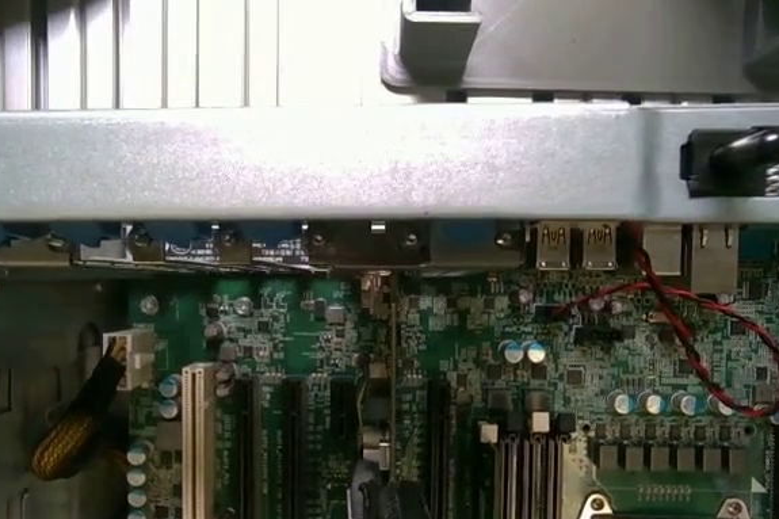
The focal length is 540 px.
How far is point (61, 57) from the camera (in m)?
0.249
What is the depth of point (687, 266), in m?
0.196
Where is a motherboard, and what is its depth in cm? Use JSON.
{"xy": [552, 420], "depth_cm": 22.3}
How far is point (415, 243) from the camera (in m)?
0.118
